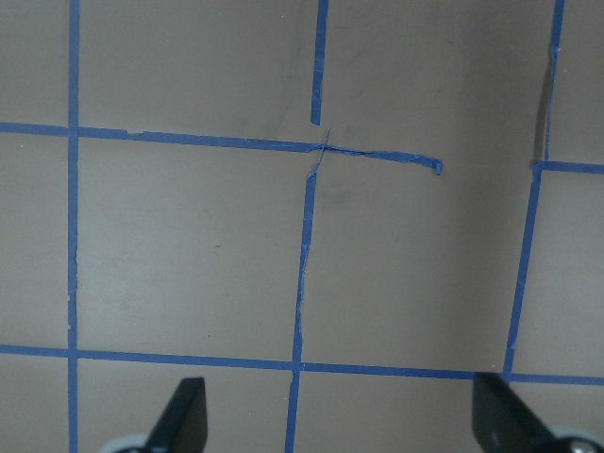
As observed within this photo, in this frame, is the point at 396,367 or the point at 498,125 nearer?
the point at 498,125

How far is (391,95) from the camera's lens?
44.5 cm

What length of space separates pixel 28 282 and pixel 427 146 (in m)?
0.44

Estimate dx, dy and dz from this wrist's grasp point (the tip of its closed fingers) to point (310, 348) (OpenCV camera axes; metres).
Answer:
(-0.004, 0.075, 0.322)

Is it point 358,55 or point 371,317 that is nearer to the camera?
point 358,55

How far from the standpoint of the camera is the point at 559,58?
44.4 cm

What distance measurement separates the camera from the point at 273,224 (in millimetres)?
461

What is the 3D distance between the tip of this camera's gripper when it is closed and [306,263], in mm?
309

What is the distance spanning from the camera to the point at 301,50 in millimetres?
437

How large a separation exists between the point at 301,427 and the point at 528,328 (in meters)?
0.28

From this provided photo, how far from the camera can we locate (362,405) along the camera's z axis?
493mm

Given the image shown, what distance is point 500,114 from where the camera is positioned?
45.1 centimetres

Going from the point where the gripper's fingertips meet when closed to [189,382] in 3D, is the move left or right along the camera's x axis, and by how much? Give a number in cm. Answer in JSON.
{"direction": "left", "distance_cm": 4.9}

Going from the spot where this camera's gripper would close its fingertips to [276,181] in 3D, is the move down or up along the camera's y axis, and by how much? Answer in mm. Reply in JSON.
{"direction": "up", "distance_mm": 106}

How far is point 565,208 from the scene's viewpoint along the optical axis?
1.532 ft

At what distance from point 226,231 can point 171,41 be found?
0.647 feet

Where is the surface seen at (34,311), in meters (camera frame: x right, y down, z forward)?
(-0.288, 0.090, 0.468)

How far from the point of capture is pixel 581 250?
18.67 inches

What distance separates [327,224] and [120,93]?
0.810 feet

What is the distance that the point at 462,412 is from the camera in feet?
1.63

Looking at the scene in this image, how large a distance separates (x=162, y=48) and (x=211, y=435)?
16.46 inches

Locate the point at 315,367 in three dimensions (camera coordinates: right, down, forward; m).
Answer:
(0.014, 0.155, 0.485)

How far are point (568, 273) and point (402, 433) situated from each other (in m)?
0.26

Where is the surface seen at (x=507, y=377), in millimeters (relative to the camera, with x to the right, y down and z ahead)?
(230, 168, 494)
